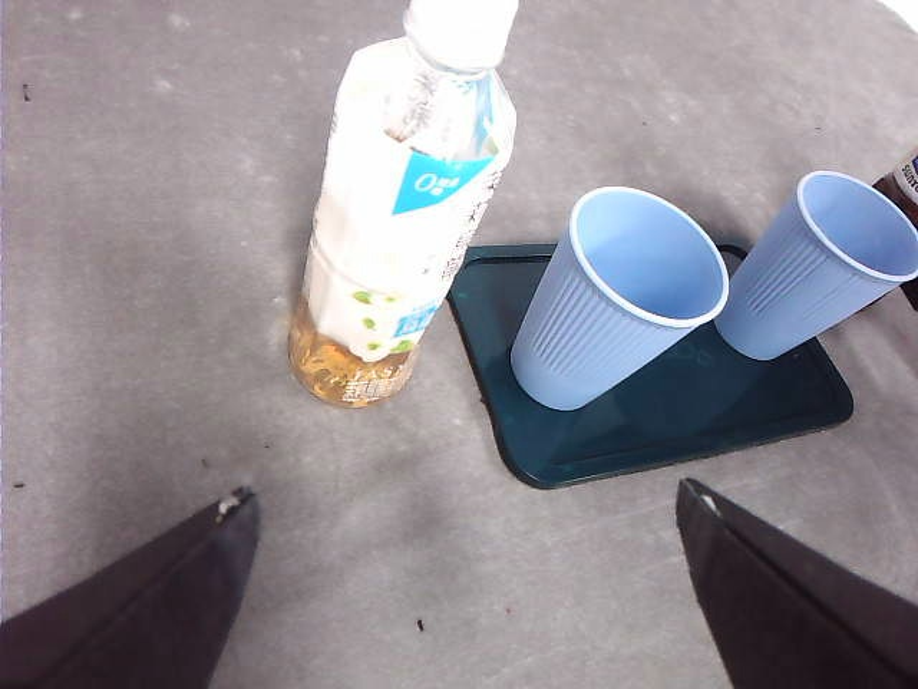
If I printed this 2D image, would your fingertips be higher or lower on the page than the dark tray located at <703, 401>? lower
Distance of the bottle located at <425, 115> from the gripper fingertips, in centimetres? about 12.8 centimetres
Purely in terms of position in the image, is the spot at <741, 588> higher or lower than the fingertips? lower
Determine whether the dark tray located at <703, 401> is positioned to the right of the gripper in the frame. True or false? true
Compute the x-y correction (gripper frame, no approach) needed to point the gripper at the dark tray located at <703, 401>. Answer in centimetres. 14.5 centimetres to the right, 10.4 centimetres down
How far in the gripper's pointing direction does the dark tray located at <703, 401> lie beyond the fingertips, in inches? about 10.5 inches
